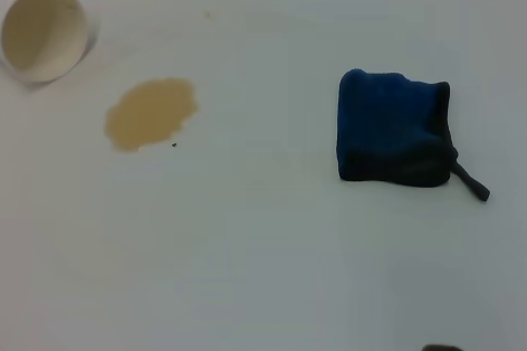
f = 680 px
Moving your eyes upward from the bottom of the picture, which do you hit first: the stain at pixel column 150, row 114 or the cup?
The stain
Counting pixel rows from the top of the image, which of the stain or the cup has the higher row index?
The stain
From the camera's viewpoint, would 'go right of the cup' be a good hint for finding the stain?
Yes
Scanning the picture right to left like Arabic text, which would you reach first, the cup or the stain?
The stain
